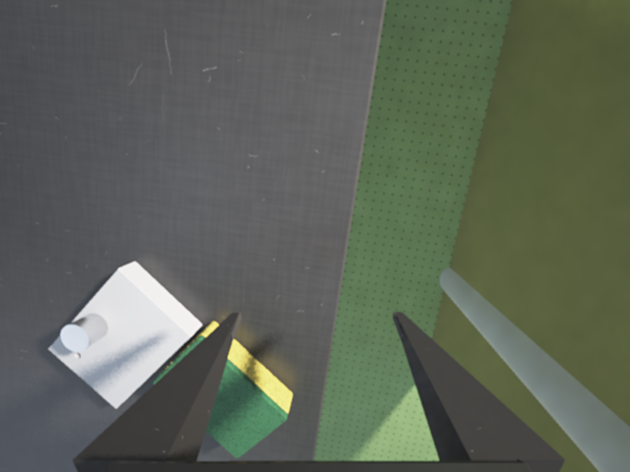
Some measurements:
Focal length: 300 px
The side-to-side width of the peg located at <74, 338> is 23 millimetres.
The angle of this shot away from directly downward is 13 deg.
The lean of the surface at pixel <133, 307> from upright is 90 deg.
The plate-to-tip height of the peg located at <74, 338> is 19 millimetres.
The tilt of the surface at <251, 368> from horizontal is 89 deg.
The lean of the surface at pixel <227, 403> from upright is 90 deg.
